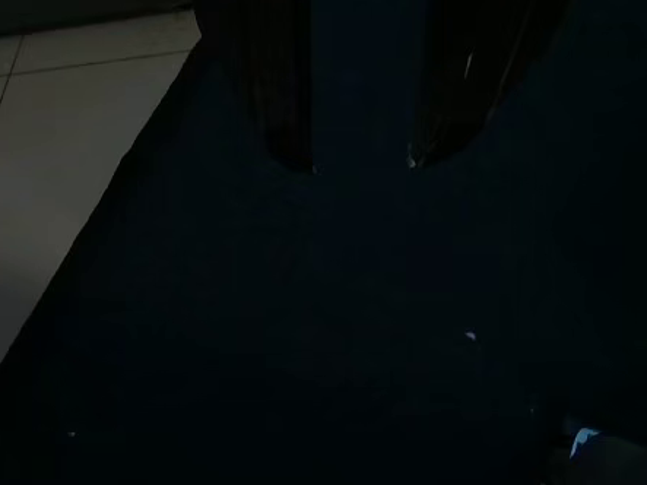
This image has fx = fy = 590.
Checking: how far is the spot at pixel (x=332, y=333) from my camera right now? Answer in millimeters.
The spot at pixel (x=332, y=333) sits about 360 millimeters away.

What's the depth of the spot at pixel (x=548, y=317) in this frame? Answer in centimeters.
Depth: 34.4 centimeters.

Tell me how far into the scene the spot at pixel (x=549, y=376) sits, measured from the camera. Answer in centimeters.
Somewhere near 33.4 centimeters.

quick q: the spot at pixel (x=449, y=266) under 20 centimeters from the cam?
no

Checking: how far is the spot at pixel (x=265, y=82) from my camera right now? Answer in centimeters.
7.6 centimeters, roughly.

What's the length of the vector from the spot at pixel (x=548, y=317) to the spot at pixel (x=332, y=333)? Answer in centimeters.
Just about 12.5 centimeters.

